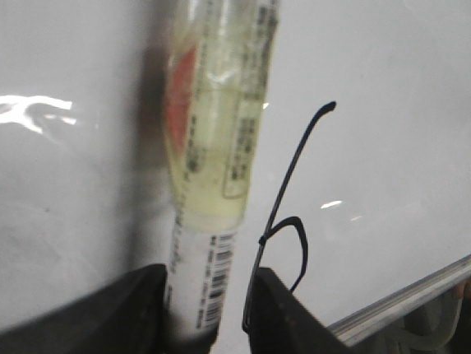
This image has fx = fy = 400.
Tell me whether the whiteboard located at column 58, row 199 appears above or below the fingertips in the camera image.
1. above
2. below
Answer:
1.
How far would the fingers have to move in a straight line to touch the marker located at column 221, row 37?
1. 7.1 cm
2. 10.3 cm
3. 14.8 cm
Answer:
1.
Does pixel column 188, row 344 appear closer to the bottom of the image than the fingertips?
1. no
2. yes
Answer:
2.
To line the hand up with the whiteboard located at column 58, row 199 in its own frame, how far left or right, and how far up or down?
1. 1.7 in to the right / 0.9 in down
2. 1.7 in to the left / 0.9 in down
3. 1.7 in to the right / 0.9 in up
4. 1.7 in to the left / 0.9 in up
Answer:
4.
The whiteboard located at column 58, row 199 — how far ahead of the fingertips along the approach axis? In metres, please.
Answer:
0.015 m
